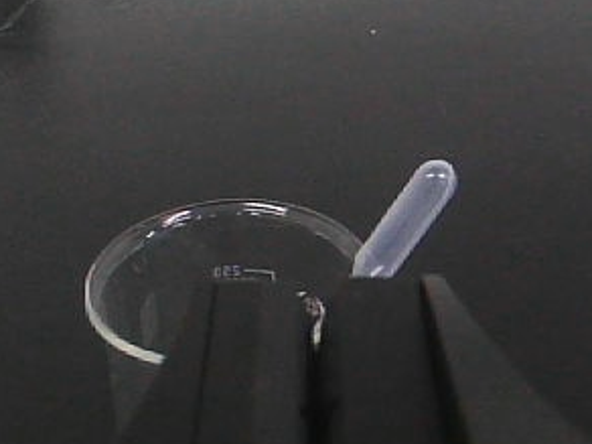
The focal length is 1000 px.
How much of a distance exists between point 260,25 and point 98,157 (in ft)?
0.707

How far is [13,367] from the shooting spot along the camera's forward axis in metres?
0.396

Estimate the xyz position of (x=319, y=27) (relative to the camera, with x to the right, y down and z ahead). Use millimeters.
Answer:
(17, -139, 706)

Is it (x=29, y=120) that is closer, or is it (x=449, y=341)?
(x=449, y=341)

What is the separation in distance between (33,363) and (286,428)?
0.325m

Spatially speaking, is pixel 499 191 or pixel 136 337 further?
pixel 499 191

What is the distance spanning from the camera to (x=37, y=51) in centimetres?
69.6

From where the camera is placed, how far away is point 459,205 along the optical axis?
0.481m

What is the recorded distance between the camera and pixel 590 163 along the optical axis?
1.678 feet

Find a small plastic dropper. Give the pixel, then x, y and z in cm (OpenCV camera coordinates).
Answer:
(408, 205), at (2.9, -0.4, 25.9)

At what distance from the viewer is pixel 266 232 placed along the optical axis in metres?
0.306

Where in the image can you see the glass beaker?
(211, 276)

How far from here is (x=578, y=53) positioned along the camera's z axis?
640 mm

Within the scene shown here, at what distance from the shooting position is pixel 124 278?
29.1cm

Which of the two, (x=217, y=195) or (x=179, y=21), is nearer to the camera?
(x=217, y=195)

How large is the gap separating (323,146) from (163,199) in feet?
0.313

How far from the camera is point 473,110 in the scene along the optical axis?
574 millimetres

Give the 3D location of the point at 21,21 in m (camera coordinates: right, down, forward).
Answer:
(-0.209, -0.153, 0.755)

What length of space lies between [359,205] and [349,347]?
383 mm
